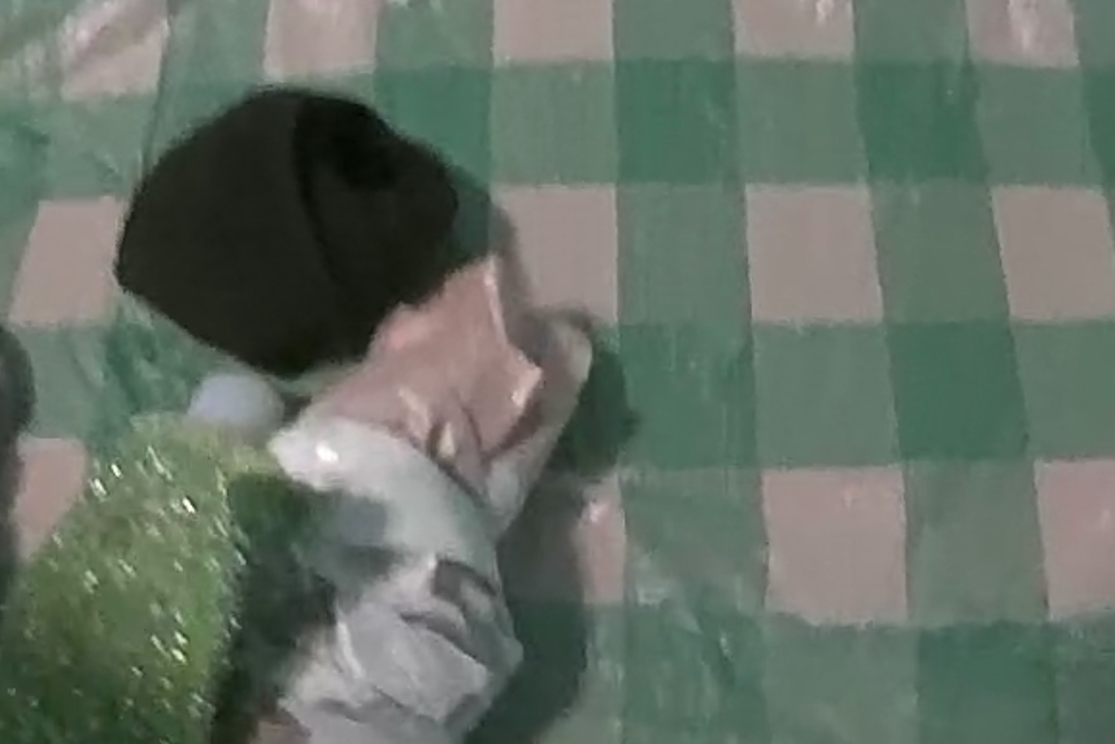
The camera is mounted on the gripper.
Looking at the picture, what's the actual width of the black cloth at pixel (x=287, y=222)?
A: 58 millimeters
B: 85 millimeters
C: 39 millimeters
A
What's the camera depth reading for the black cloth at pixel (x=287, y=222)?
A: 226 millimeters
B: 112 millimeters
A
